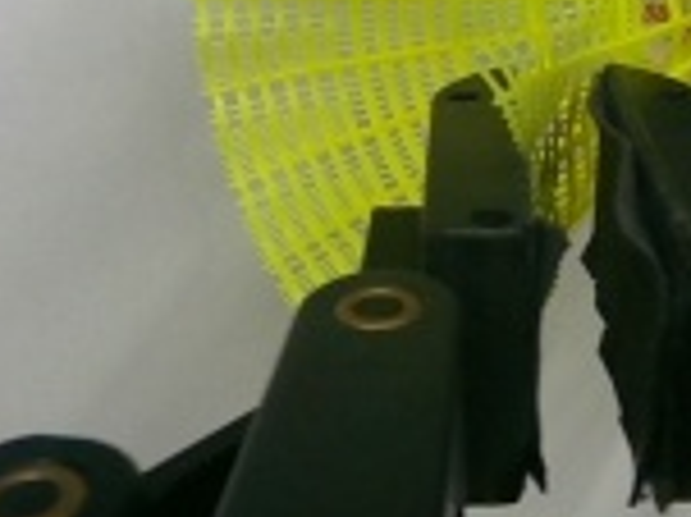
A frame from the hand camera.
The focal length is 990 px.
The scene depth at the spot at pixel (208, 144) is 0.16m.
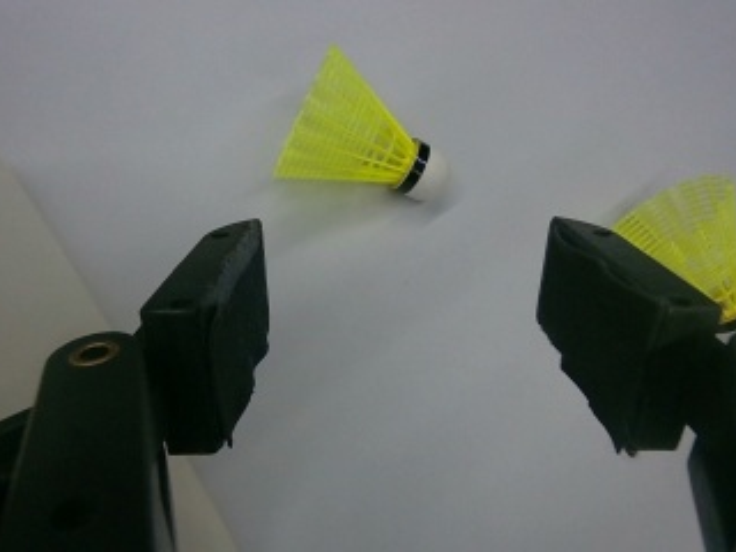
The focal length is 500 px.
The scene depth at the spot at pixel (665, 472) is 0.23m.
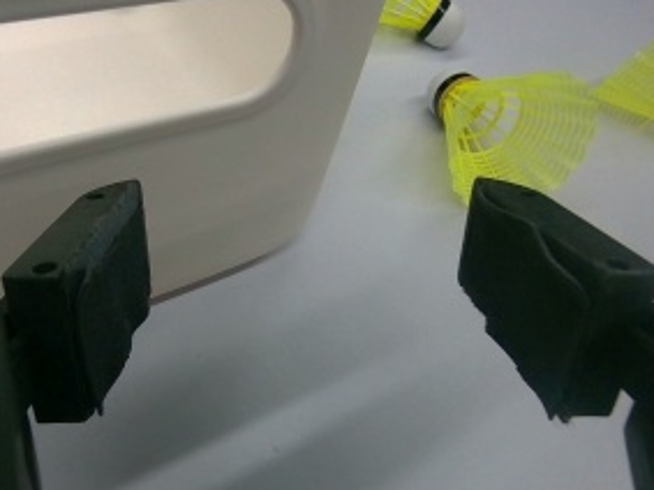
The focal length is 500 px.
The scene depth at the spot at pixel (121, 52) is 0.25m.
